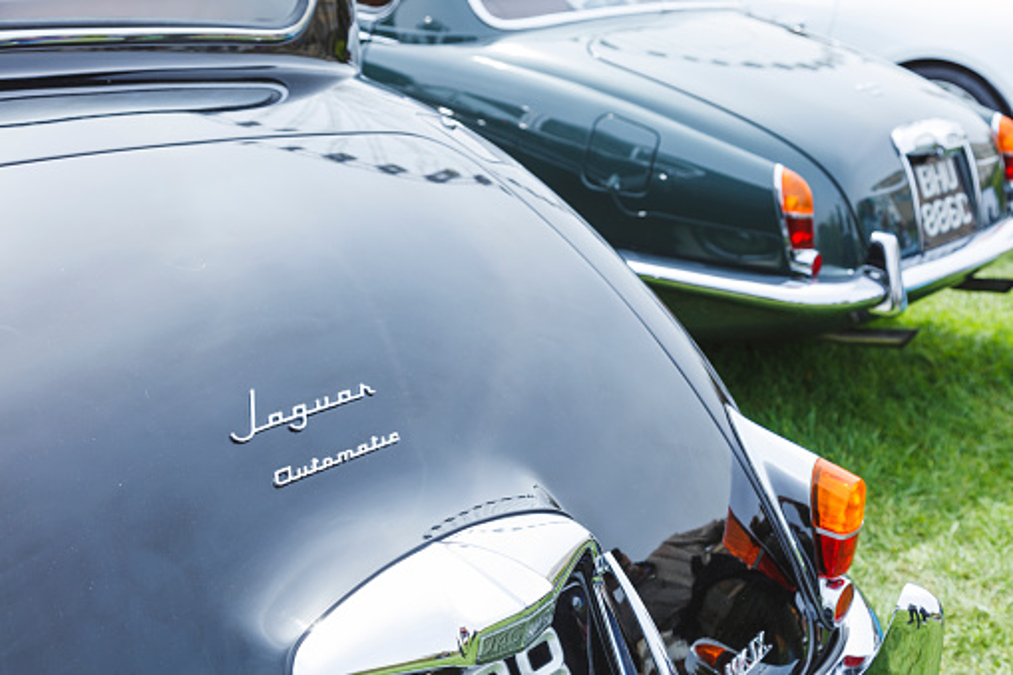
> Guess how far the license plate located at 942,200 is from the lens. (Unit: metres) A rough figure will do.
3.0 m.
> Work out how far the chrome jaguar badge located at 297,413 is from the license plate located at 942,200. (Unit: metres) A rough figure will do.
Just about 1.7 m.
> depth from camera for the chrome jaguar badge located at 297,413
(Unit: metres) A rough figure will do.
That's 1.6 m.
